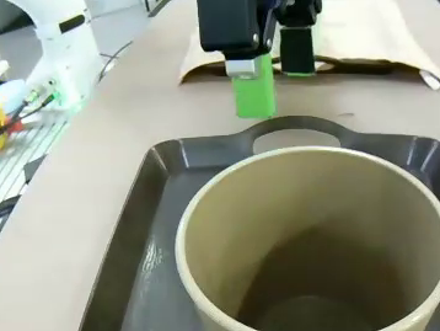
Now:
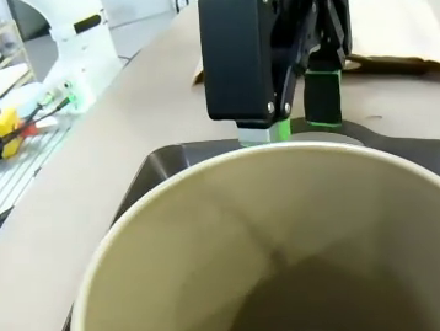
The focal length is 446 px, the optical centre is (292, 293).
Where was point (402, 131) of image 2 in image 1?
[372, 126]
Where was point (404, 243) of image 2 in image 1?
[379, 213]
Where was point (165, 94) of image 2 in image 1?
[154, 92]
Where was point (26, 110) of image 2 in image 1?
[11, 106]
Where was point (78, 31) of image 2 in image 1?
[62, 30]
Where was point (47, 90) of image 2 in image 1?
[32, 87]
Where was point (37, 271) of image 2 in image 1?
[51, 254]
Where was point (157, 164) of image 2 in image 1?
[159, 158]
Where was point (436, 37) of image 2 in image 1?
[403, 39]
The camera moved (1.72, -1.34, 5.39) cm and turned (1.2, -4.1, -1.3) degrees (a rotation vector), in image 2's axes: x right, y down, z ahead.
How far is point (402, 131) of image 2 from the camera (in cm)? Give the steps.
Match in image 1: (372, 126)
Lens distortion: too large to triangulate
Depth by eye ≈ 40.1 cm
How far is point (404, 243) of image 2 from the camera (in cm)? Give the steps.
Match in image 1: (379, 213)
Lens distortion: small
With the camera's turn undone = (379, 213) rotated by (-1.2, 4.1, 1.3) degrees = (414, 224)
Parallax in y = 224 - 243 = -19 px
Pixels from centre = 224 - 293 = -69 px
Depth = (focal length · move down - pixels from centre · move ahead) / parallax = (446 · (-1.34) - (-69) · 5.39) / (-19) = (-597.64 - (-371.91)) / (-19) = -225.73 / (-19) = 11.9 cm
